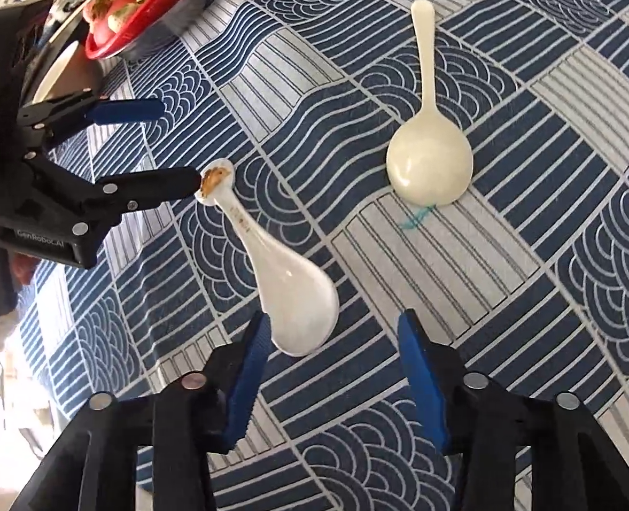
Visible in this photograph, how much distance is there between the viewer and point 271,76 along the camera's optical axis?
0.650 feet

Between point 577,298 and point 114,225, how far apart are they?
212mm

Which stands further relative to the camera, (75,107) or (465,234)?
(75,107)

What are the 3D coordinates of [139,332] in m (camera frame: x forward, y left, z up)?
(0.194, 0.117, -0.053)

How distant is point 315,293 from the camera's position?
0.493 ft

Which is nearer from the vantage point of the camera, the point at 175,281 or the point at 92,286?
the point at 175,281

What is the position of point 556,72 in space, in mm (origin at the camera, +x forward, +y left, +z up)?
(132, -142, 106)

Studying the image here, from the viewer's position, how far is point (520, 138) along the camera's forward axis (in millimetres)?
135

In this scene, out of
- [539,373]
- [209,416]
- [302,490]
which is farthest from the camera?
[302,490]

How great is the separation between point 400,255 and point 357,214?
0.029m

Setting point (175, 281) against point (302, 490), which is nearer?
point (302, 490)

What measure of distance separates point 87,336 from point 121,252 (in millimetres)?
80

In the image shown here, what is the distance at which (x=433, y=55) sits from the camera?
6.23 inches

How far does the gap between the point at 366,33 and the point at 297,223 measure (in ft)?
0.459

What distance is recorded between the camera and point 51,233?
100mm

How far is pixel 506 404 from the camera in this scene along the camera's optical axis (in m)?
0.063

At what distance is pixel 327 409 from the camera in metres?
0.143

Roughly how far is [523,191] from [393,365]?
0.102 m

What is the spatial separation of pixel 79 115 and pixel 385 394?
0.243 metres

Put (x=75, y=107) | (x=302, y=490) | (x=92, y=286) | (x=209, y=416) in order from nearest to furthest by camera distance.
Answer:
(x=209, y=416), (x=302, y=490), (x=75, y=107), (x=92, y=286)

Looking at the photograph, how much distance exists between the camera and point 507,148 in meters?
0.137

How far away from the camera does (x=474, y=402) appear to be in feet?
0.219

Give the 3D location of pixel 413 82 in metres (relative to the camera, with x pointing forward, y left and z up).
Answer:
(0.163, -0.056, 0.099)
